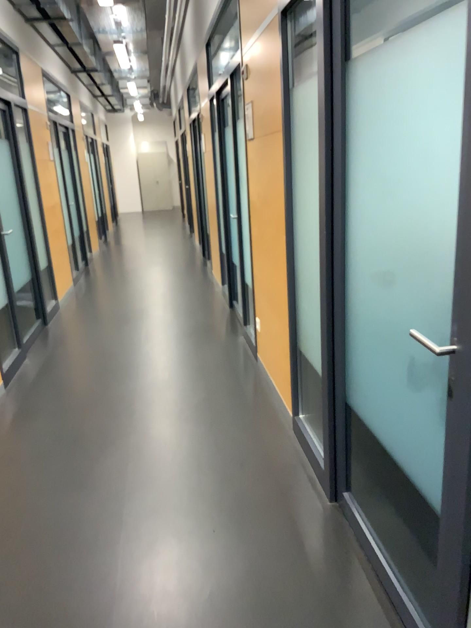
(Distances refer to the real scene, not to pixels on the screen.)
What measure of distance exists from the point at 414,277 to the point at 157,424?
202 centimetres

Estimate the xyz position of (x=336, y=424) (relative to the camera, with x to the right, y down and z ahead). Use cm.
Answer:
(44, 51, 228)

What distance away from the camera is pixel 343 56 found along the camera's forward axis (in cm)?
179

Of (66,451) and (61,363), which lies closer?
(66,451)

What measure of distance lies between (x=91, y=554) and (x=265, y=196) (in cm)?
186

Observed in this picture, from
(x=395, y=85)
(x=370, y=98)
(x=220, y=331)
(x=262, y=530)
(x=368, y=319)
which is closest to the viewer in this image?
(x=395, y=85)

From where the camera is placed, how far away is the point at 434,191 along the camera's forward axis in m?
1.23

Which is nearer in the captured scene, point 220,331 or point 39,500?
point 39,500

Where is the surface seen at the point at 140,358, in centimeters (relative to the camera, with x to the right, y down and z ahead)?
(-73, 39, 403)

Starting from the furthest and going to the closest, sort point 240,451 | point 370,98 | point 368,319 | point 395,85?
point 240,451, point 368,319, point 370,98, point 395,85

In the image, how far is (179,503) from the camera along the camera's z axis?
2.31 m

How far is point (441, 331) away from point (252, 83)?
243cm

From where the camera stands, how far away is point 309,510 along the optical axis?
2.21 metres

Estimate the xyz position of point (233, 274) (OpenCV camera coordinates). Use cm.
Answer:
(-1, -28, 448)

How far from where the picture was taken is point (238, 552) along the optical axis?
2.00 meters

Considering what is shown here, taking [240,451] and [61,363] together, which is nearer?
[240,451]

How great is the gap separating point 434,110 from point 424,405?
739 mm

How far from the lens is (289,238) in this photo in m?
2.78

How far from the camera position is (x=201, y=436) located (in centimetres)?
286

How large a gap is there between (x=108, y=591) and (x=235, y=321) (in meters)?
2.89

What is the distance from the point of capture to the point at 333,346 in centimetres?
214

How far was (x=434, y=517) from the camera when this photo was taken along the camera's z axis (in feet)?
5.94

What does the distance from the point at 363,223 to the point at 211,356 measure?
2447mm
